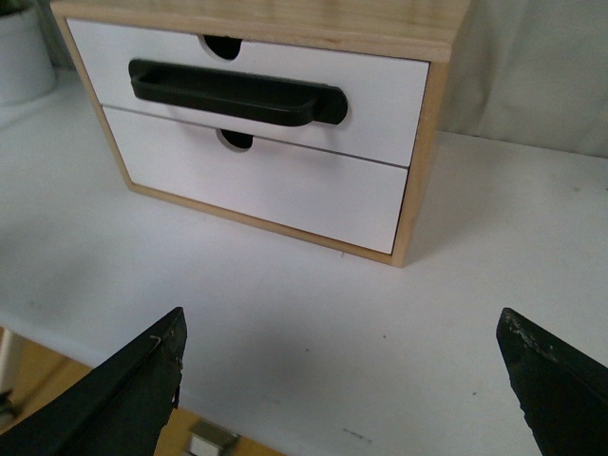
I'm curious how wide the drawer at <383, 87> is. In millimetres, please. A rough figure will do. Just the number.
73
